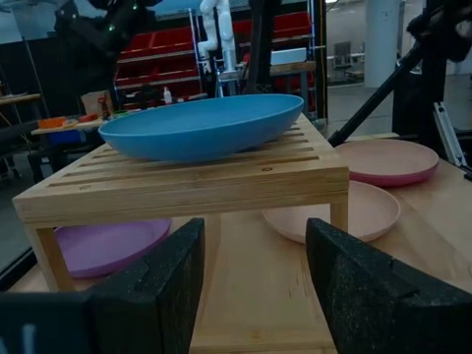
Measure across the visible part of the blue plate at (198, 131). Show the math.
Real size ≈ 14.5 cm
Edge pixels: (110, 144), (298, 115)
Apparent size = √((298 − 110)² + (144 − 115)²) = 190 px
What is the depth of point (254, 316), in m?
0.332
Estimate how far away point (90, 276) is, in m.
0.421
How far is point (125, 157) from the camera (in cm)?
31.7
